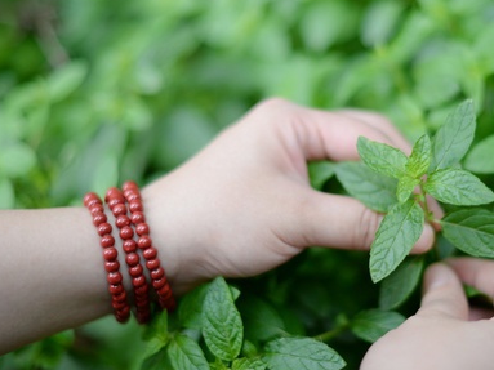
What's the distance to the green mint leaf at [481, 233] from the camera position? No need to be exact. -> 0.48 m
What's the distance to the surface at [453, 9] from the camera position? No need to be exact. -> 0.64 m
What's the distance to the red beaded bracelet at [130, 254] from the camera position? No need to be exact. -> 0.50 m
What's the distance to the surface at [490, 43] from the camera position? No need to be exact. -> 0.57 m
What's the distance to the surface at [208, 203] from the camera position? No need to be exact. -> 0.51 m
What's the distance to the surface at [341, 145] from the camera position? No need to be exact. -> 0.54 m
